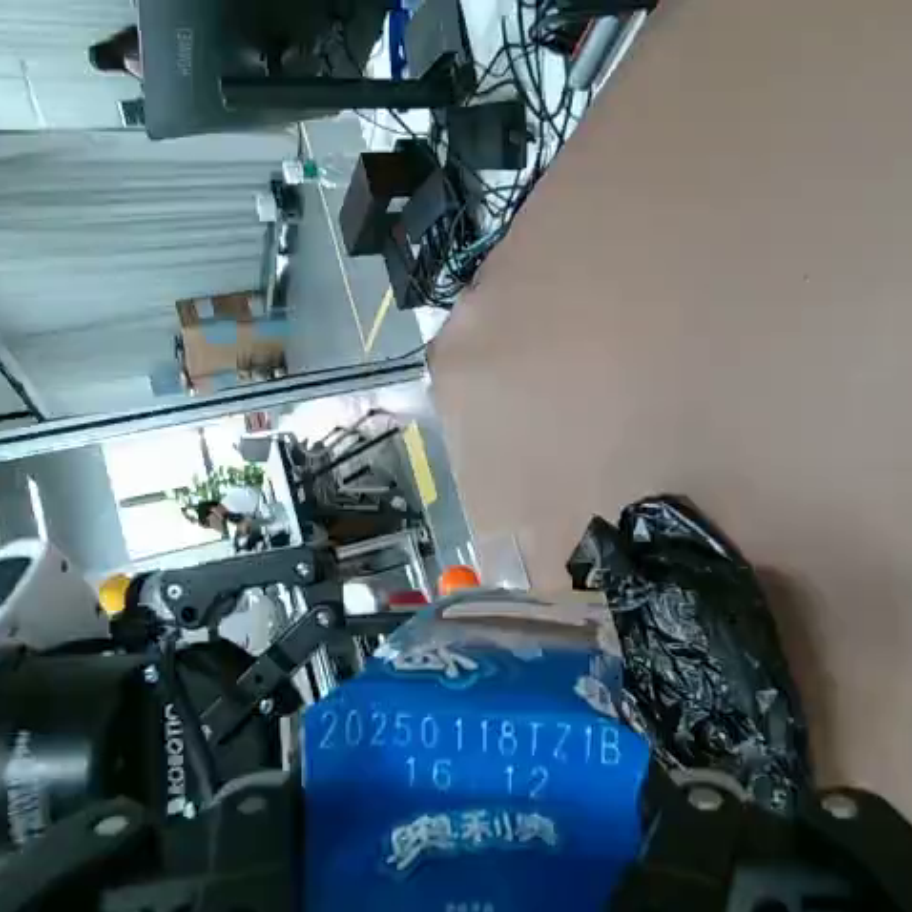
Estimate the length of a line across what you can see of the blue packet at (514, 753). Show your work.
Real span ≈ 5.5 cm
Endpoints: (304, 753), (647, 753)
Span in pixels = 647 - 304 = 343 px
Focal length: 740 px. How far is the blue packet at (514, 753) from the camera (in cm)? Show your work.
Depth = focal length · real span / span in pixels = 740 · 5.5 / 343 = 11.9 cm
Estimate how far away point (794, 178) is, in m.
0.58
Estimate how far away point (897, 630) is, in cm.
58.2
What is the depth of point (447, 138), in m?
1.08
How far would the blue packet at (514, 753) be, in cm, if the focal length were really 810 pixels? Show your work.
Depth = focal length · real span / span in pixels = 810 · 5.5 / 343 = 13.0 cm
